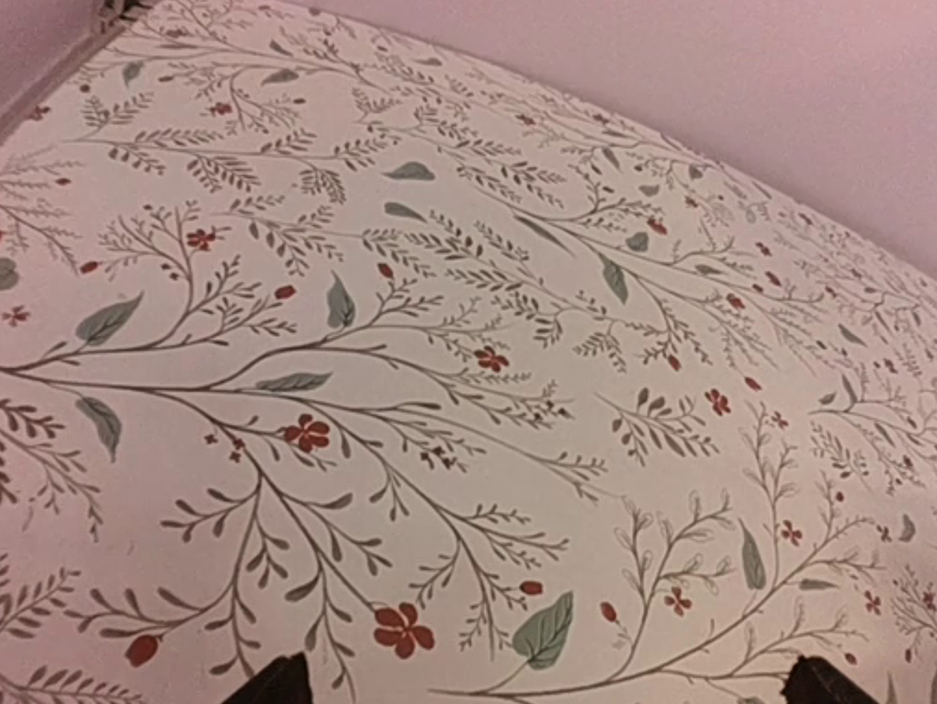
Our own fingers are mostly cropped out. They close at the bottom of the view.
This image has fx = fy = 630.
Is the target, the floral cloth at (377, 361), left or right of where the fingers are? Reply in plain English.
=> Left, I think.
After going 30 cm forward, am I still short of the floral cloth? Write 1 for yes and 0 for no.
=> 0
